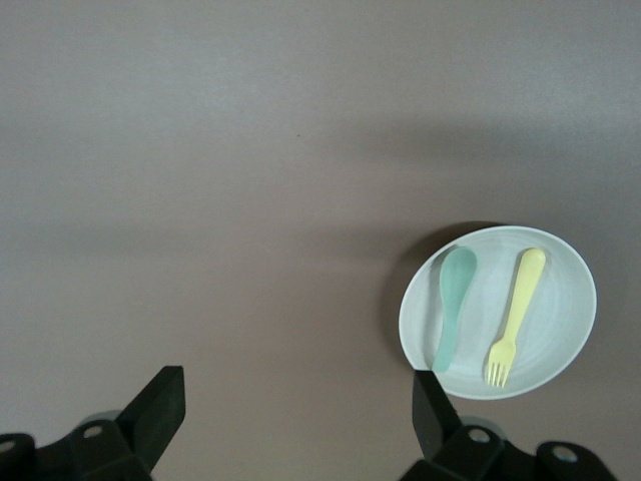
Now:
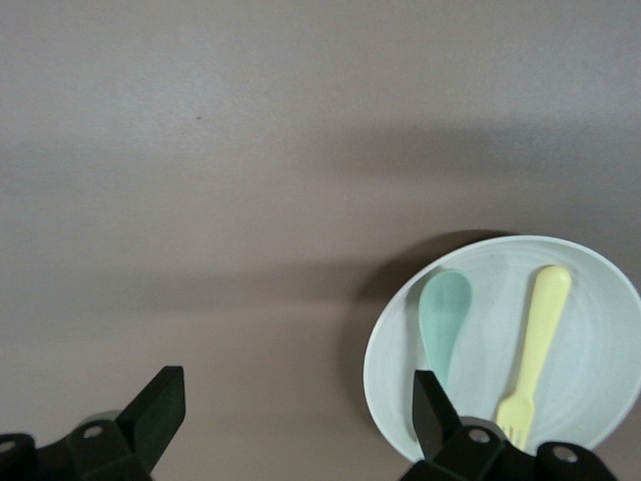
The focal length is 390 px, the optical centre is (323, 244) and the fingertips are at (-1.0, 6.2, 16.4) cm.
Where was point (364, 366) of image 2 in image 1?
[400, 315]
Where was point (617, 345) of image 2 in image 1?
[575, 306]
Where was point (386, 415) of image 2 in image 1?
[412, 351]
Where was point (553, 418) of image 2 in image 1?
[529, 357]
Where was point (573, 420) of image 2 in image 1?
[543, 359]
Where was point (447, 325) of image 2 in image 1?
[458, 287]
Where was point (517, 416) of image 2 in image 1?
[503, 355]
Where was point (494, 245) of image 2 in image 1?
[494, 231]
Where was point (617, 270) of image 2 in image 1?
[576, 253]
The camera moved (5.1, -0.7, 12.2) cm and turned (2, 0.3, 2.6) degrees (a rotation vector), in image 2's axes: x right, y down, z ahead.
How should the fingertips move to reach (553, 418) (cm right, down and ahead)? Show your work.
Match in image 1: (529, 357)
Lens distortion: small
Corrected for the turn = (529, 357) rotated by (-2, -0.3, -2.6) degrees = (534, 362)
Disparity in y = 362 - 418 = -56 px
Pixels from centre = 362 - 244 = 118 px
Depth = (focal length * move down - pixels from centre * move ahead) / disparity = (390 * (-0.7) - 118 * 12.2) / (-56) = (-273 - 1439.6) / (-56) = -1712.6 / (-56) = 30.6 cm
Right of the camera ~ 18.3 cm
Down from the camera ~ 13.8 cm
From the fingertips = (right, down, depth) - fingertips = (18.3, 13.8, 30.6) - (-1.0, 6.2, 16.4) = (19.3, 7.6, 14.2) cm
Between the fingers? no
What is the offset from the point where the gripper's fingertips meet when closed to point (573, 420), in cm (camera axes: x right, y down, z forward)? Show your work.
Match in image 1: (543, 359)
Lens distortion: small
Corrected for the turn = (543, 359) rotated by (-2, -0.3, -2.6) degrees = (548, 363)
Disparity in y = 363 - 420 = -57 px
Pixels from centre = 363 - 244 = 119 px
Depth = (focal length * move down - pixels from centre * move ahead) / disparity = (390 * (-0.7) - 119 * 12.2) / (-57) = (-273 - 1451.8) / (-57) = -1724.8 / (-57) = 30.3 cm
Right of the camera ~ 19.7 cm
Down from the camera ~ 13.8 cm
From the fingertips = (right, down, depth) - fingertips = (19.7, 13.8, 30.3) - (-1.0, 6.2, 16.4) = (20.7, 7.6, 13.9) cm
Between the fingers? no
